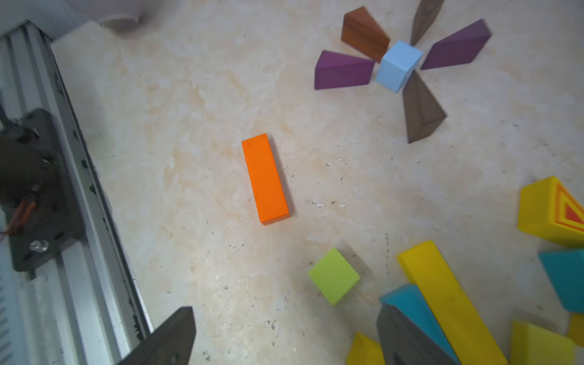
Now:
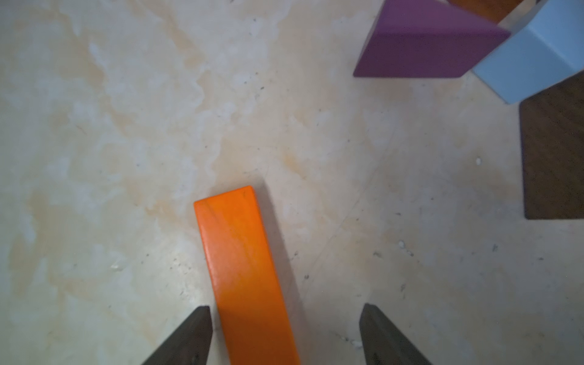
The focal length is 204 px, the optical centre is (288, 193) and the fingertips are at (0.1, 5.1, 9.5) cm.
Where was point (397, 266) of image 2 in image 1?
[338, 169]
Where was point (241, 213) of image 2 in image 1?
[261, 144]
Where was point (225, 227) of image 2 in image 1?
[254, 150]
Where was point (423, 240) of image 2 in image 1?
[352, 157]
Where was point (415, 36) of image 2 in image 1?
[334, 68]
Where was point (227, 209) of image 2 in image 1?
[255, 142]
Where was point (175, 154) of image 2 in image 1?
[233, 129]
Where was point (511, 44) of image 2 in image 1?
[380, 65]
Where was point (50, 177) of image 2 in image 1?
[181, 142]
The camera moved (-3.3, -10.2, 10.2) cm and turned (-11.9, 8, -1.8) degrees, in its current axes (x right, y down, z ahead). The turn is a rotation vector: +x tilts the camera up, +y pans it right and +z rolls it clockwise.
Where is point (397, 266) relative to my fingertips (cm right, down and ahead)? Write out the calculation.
Match in image 1: (338, 169)
Lens distortion: small
With the camera's turn undone = (338, 169) rotated by (11.9, -8, 1.8) degrees = (312, 127)
Disparity in y = 127 - 266 = -139 px
Pixels from centre = 127 - 193 = -66 px
Depth = (focal length × move down - pixels from centre × move ahead) / disparity = (204 × (-10.2) - (-66) × 10.2) / (-139) = (-2080.8 - (-673.2)) / (-139) = -1407.6 / (-139) = 10.1 cm
Right of the camera ≈ 5.4 cm
Down from the camera ≈ 3.3 cm
Offset = (right, down, depth) - fingertips = (5.4, 3.3, 10.1) - (0.1, 5.1, 9.5) = (5.3, -1.8, 0.6) cm
Is that point where the fingertips would close? no
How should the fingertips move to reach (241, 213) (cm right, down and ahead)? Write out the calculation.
Match in image 1: (261, 144)
Lens distortion: small, but non-square pixels can throw off triangulation
Depth by eye ≈ 9.2 cm
Right of the camera = (x - centre x) × depth / focal length = (241 - 288) × 9.2 / 204 = -2.1 cm
Down from the camera = (y - centre y) × depth / focal length = (213 - 193) × 9.2 / 204 = 0.9 cm
Offset = (right, down, depth) - fingertips = (-2.1, 0.9, 9.2) - (0.1, 5.1, 9.5) = (-2.2, -4.2, -0.3) cm
Is that point where the fingertips would close? no
